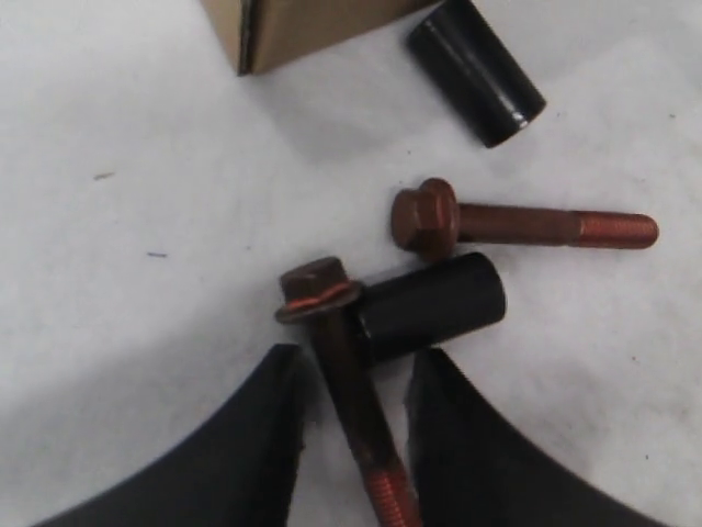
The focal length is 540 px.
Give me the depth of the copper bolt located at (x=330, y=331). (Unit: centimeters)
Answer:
Close to 11.4 centimeters.
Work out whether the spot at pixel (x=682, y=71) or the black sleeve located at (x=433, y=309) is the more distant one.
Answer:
I'd go with the spot at pixel (x=682, y=71).
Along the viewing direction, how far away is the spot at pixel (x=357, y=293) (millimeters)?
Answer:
Looks like 114 millimeters.
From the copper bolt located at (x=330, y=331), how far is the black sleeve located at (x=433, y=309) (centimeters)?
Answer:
Roughly 2.3 centimeters in a straight line.
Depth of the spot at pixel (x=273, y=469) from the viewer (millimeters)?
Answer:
The camera is 84 millimeters from the spot at pixel (x=273, y=469).
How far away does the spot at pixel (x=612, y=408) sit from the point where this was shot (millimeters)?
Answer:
144 millimeters or so.
